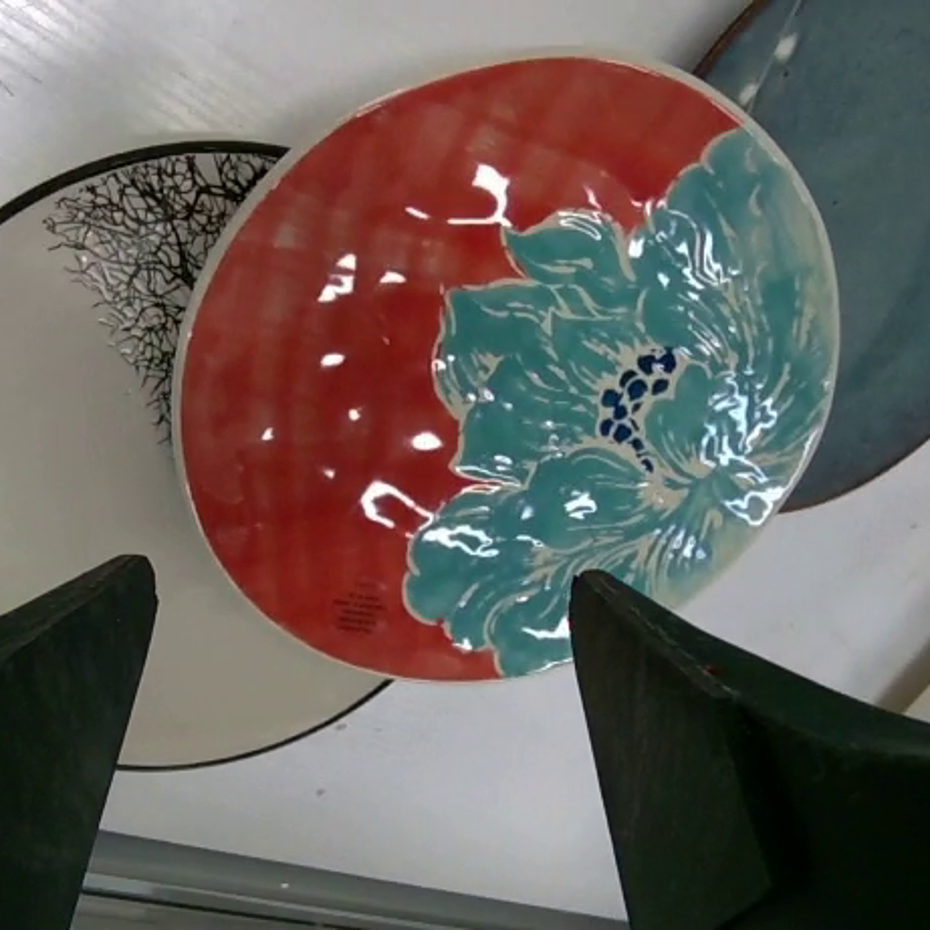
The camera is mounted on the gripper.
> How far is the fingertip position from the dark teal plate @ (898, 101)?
28.5 centimetres
